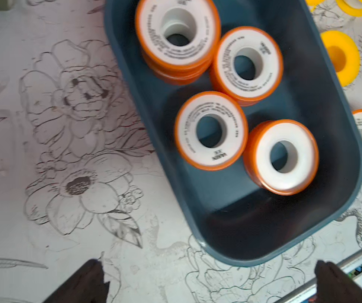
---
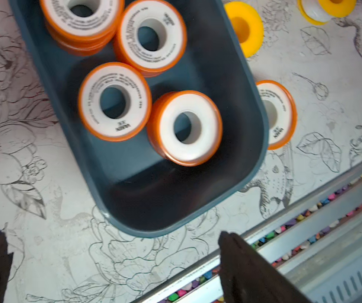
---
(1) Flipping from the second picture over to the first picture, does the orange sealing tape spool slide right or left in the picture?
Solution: right
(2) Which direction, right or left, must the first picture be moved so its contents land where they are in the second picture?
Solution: left
